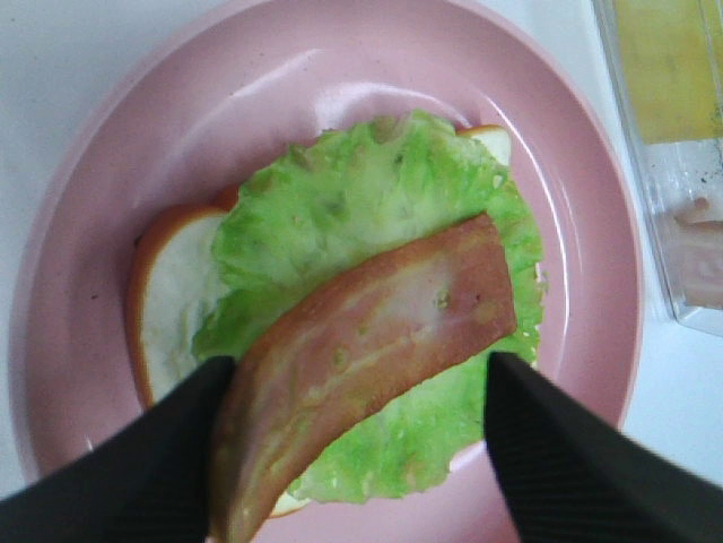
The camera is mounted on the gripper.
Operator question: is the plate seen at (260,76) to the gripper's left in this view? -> yes
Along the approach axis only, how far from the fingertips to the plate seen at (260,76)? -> 6.7 cm
